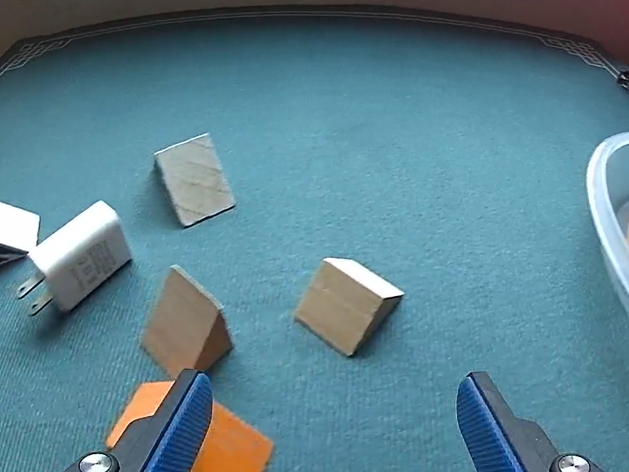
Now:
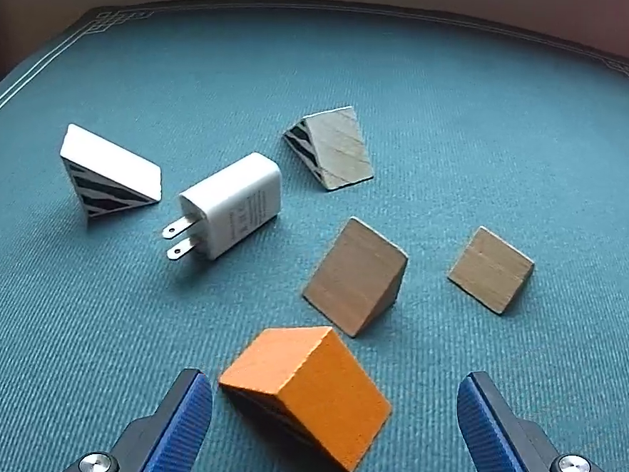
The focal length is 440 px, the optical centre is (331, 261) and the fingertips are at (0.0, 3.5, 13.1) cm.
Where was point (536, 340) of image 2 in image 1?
[393, 384]
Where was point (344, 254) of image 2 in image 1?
[169, 304]
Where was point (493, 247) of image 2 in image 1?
[339, 282]
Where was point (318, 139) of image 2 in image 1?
[170, 174]
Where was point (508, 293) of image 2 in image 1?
[357, 332]
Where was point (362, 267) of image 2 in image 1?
[184, 317]
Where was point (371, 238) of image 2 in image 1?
[188, 289]
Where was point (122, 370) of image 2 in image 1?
out of view
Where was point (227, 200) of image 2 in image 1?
[65, 256]
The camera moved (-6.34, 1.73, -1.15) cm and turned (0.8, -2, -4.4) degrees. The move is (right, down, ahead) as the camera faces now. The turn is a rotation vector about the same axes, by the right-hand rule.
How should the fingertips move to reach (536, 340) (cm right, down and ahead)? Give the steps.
Match in image 1: (393, 384)
Lens distortion: too large to triangulate
Depth by eye ≈ 17.3 cm
Right of the camera ≈ 8.9 cm
Down from the camera ≈ 3.4 cm
From the fingertips = (right, down, depth) - fingertips = (8.9, 3.4, 17.3) - (0.0, 3.5, 13.1) = (8.9, -0.1, 4.2) cm
Is that point where the fingertips would close? no
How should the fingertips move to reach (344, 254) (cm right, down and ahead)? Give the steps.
Match in image 1: (169, 304)
Lens distortion: small
Without the rotation = (169, 304) rotated by (-0.8, 2, 4.4) degrees = (183, 298)
Parallax in x = 183 - 344 = -161 px
Pixels from centre = 183 - 331 = -148 px
Depth = (focal length × move right - pixels from centre × move ahead) / parallax = (440 × (-6.34) - (-148) × (-1.15)) / (-161) = (-2789.6 - 170.2) / (-161) = -2959.8 / (-161) = 18.4 cm
Right of the camera = (x - centre x) × depth / focal length = (344 - 331) × 18.4 / 440 = 0.5 cm
Down from the camera = (y - centre y) × depth / focal length = (254 - 261) × 18.4 / 440 = -0.3 cm
From the fingertips = (right, down, depth) - fingertips = (0.5, -0.3, 18.4) - (0.0, 3.5, 13.1) = (0.5, -3.8, 5.3) cm
Is that point where the fingertips would close? no
